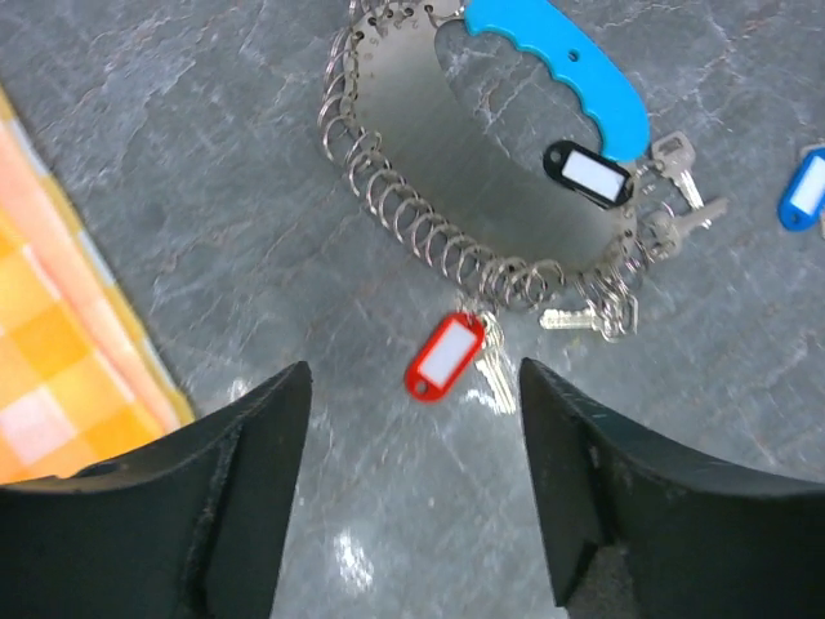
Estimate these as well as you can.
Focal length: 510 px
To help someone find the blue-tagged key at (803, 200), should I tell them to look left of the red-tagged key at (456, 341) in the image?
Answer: No
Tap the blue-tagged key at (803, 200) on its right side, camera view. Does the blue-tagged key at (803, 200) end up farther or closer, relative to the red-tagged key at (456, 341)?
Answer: Closer
